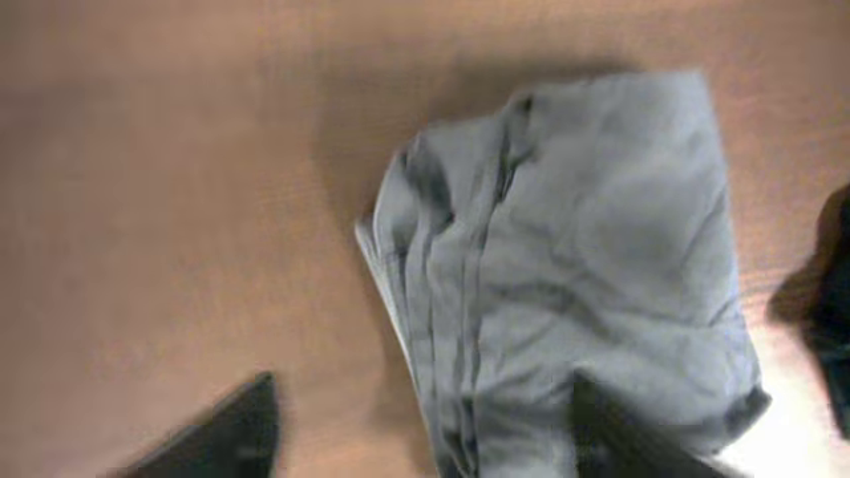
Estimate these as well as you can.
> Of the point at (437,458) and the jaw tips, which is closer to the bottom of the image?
The point at (437,458).
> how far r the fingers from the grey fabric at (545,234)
Roughly 23.9 cm.
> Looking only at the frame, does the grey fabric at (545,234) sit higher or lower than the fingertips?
Higher.
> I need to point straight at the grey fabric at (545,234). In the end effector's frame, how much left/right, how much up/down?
Right: 8.7 cm / down: 6.2 cm.
